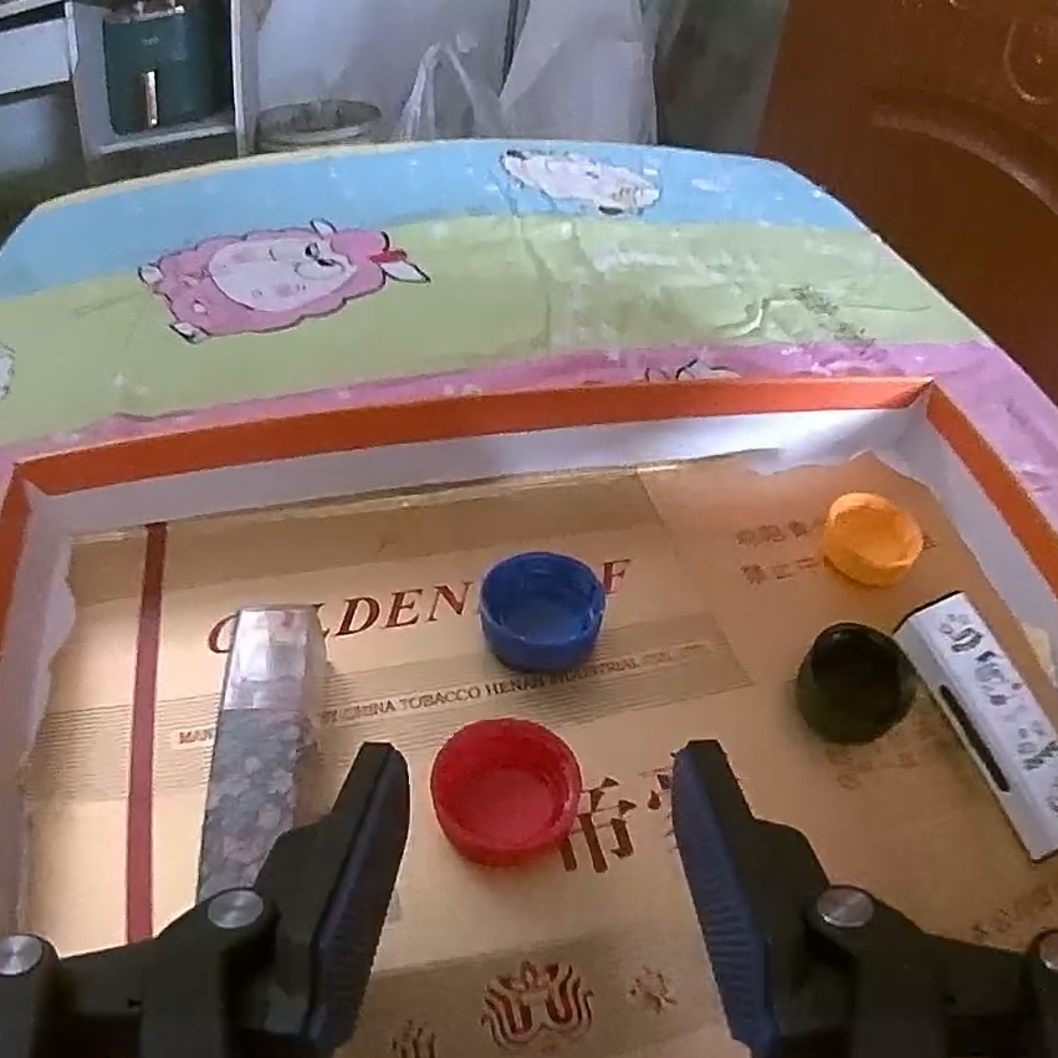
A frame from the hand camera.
Exchanging the blue cap at column 542, row 611 with the black cap at column 859, row 679, does the black cap at column 859, row 679 travel toward the image's right or left side?
Answer: Left.
In a copy of this image mirrored top-to-bottom, is the black cap at column 859, row 679 to the right or left of the red cap at column 505, row 797?
Answer: Right.
Going to the orange cap at column 872, row 536 after the red cap at column 505, row 797, would the gripper head right or left?
Answer: Right.
If this picture were rotated 90 degrees clockwise, which of the blue cap at column 542, row 611 or the red cap at column 505, row 797 would be further left?
Answer: The red cap.
A hand sweeping in sideways from the right side of the frame would come level with which one first, the blue cap at column 542, row 611 or the orange cap at column 872, row 536?
Answer: The orange cap.
